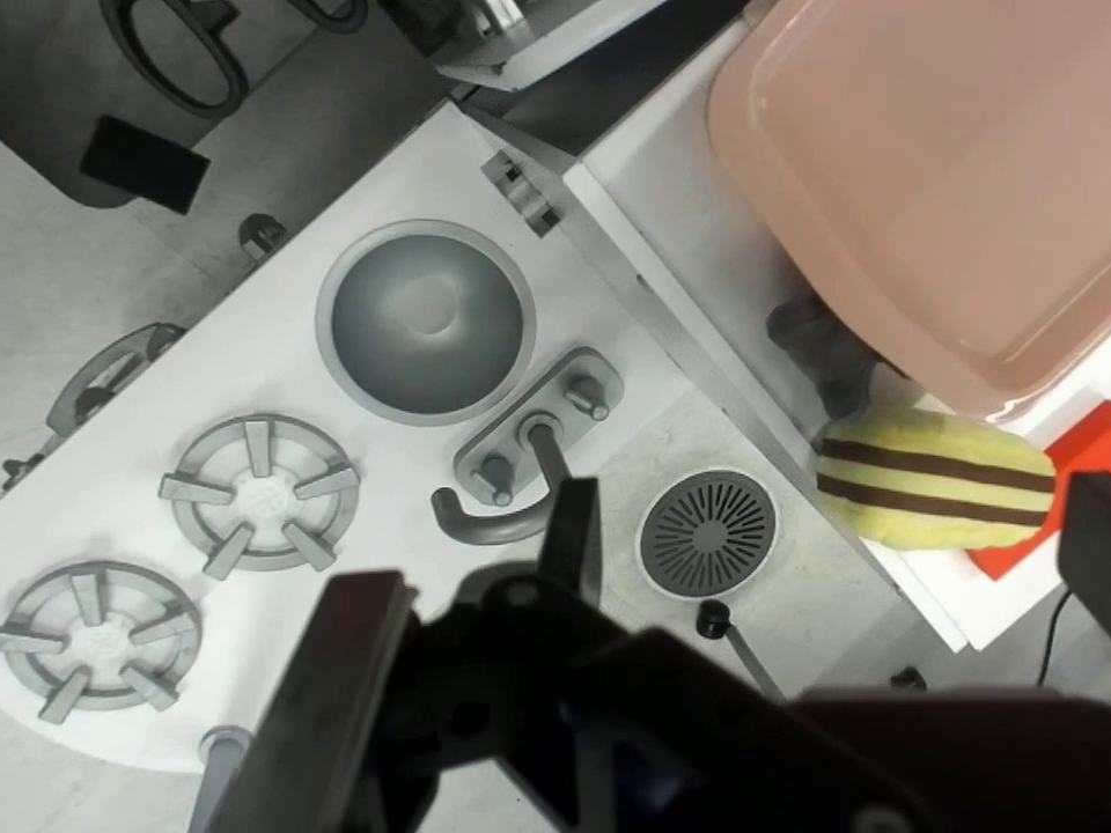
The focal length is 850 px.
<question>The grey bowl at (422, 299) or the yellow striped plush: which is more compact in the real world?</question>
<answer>yellow striped plush</answer>
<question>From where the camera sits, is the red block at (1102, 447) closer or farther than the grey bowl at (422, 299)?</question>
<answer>closer</answer>
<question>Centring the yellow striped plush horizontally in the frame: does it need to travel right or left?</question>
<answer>left</answer>
